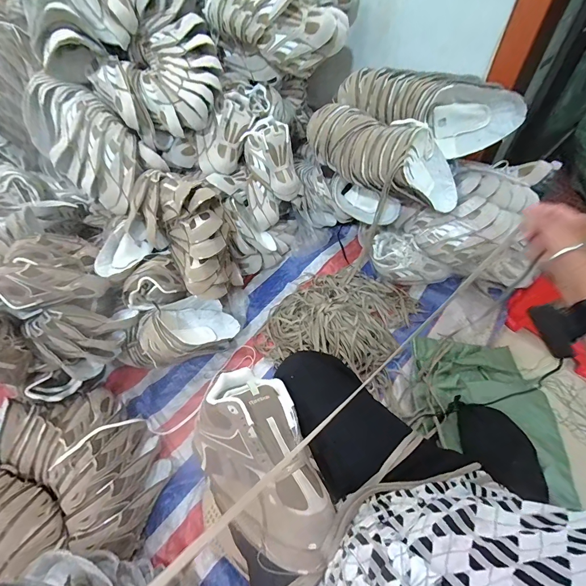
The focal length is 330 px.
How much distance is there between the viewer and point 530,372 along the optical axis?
91.3 cm

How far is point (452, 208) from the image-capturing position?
91.5 centimetres

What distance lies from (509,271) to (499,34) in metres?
0.628

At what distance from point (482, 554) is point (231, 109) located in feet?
3.609

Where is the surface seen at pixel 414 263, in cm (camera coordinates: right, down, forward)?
(38.1, -9.2, 102.9)

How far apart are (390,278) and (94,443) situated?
0.927 meters

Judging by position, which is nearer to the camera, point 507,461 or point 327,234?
point 507,461

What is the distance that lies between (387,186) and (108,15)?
0.829 metres

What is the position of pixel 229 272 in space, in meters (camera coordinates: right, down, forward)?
(-0.193, -0.062, 0.988)

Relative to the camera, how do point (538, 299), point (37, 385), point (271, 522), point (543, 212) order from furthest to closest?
point (538, 299)
point (37, 385)
point (543, 212)
point (271, 522)

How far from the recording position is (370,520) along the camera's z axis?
398 millimetres

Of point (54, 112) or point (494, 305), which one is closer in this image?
point (54, 112)

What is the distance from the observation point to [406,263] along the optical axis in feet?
3.369

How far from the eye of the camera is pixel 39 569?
59.5 centimetres

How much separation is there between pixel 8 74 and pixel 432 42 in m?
1.295

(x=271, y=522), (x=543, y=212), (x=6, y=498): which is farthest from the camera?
(x=6, y=498)

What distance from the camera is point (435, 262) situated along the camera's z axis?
40.81 inches

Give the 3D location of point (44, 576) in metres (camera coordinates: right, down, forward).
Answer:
(-0.452, 0.514, 0.595)

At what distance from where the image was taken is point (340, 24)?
0.935m

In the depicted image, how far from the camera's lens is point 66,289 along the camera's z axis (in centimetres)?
80.3

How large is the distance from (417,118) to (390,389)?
735 mm

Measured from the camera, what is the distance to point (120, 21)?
2.740 ft
